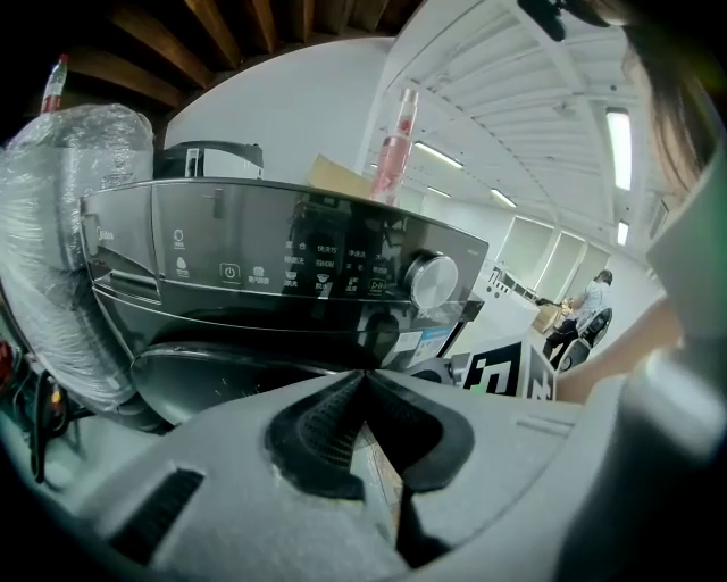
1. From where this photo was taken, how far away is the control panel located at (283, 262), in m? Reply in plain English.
The control panel located at (283, 262) appears at a camera distance of 0.137 m.
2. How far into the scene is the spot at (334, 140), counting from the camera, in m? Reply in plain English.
In this image, the depth of the spot at (334, 140) is roughly 1.161 m.
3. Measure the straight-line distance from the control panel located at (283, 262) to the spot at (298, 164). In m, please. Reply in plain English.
Measured in 3D, the distance from the control panel located at (283, 262) to the spot at (298, 164) is 1.505 m.
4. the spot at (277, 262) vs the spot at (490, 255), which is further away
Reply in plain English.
Comparing the spot at (277, 262) with the spot at (490, 255), the object at greater depth is the spot at (490, 255).
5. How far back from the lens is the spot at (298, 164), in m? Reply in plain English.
The distance from the camera to the spot at (298, 164) is 1.182 m.
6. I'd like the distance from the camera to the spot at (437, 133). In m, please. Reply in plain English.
Along the camera's viewing axis, the spot at (437, 133) is 2.373 m out.
